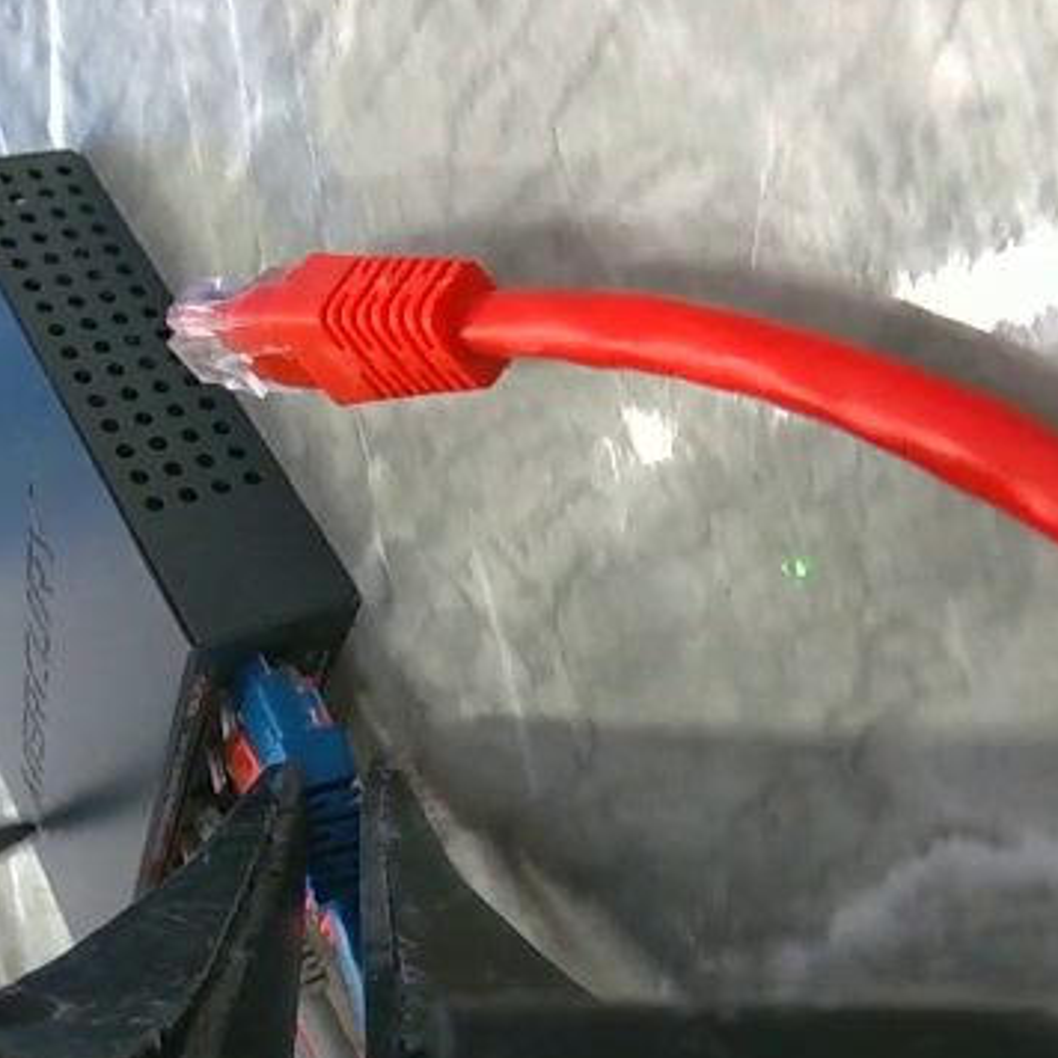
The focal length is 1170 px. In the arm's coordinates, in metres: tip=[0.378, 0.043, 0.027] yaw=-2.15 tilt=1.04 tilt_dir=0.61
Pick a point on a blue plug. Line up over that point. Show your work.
Blue plug: at (292, 726)
Going straight down, the gripper lands at: (434, 752)
Error right in the image ≈ -0.005 m
Error up in the image ≈ 0.008 m
Image right, in the arm's axes = (cos(yaw), sin(yaw)) = (cos(-2.15), sin(-2.15)) = (-0.547, -0.837)
Image up, in the arm's axes = (-sin(yaw), cos(yaw)) = (0.837, -0.547)
Move = error right × image right + error up × image up = -0.005 × (-0.547, -0.837) + 0.008 × (0.837, -0.547) = (0.009, 0.000) m
New position = tip + move = (0.378, 0.043) + (0.009, 0.000) = (0.387, 0.043) m
Distance to move = √(0.009² + 0.000²) = 0.009 m
Lined up already (within 0.02 m)? 0.009 < 0.02, so yes
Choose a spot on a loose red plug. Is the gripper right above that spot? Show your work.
Loose red plug: at (355, 325)
Going straight down, the gripper lands at: (434, 752)
Error right in the image ≈ 0.005 m (as if seen from straight overhead; perspective puts the point's pixel left of the landing spot)
Error up in the image ≈ 0.060 m
Image right, in the arm's axes = (cos(yaw), sin(yaw)) = (cos(-2.15), sin(-2.15)) = (-0.547, -0.837)
Image up, in the arm's axes = (-sin(yaw), cos(yaw)) = (0.837, -0.547)
Move = error right × image right + error up × image up = 0.005 × (-0.547, -0.837) + 0.060 × (0.837, -0.547) = (0.047, -0.037) m
New position = tip + move = (0.378, 0.043) + (0.047, -0.037) = (0.425, 0.006) m
Distance to move = √(0.047² + (-0.037)²) = 0.060 m
Lined up (within 0.02 m)? 0.060 ≥ 0.02, so no
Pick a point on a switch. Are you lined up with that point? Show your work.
Switch: at (75, 500)
Going straight down, the gripper lands at: (434, 752)
Error right in the image ≈ -0.054 m
Error up in the image ≈ 0.022 m
Image right, in the arm's axes = (cos(yaw), sin(yaw)) = (cos(-2.15), sin(-2.15)) = (-0.547, -0.837)
Image up, in the arm's axes = (-sin(yaw), cos(yaw)) = (0.837, -0.547)
Move = error right × image right + error up × image up = -0.054 × (-0.547, -0.837) + 0.022 × (0.837, -0.547) = (0.048, 0.033) m
New position = tip + move = (0.378, 0.043) + (0.048, 0.033) = (0.426, 0.076) m
Distance to move = √(0.048² + 0.033²) = 0.058 m
Lined up (within 0.02 m)? 0.058 ≥ 0.02, so no
